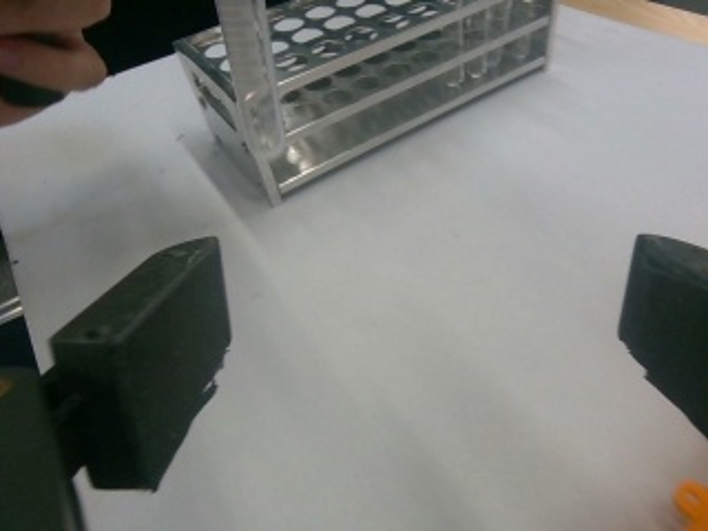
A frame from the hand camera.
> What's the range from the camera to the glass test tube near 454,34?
Approximately 31.5 centimeters
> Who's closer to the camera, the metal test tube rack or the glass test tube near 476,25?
The metal test tube rack
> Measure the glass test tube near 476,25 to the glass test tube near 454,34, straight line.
Approximately 2.2 centimeters
